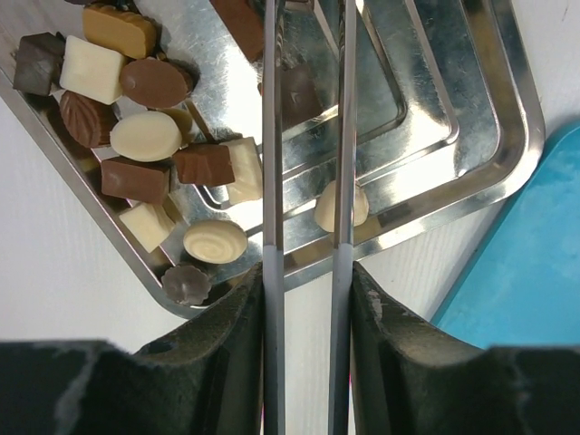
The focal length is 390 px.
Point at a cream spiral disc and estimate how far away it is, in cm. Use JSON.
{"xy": [215, 237], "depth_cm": 23.9}
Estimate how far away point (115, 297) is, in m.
0.273
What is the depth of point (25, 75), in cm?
19.2
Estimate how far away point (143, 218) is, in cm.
22.3
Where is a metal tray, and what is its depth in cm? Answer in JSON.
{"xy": [452, 126], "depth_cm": 22.2}
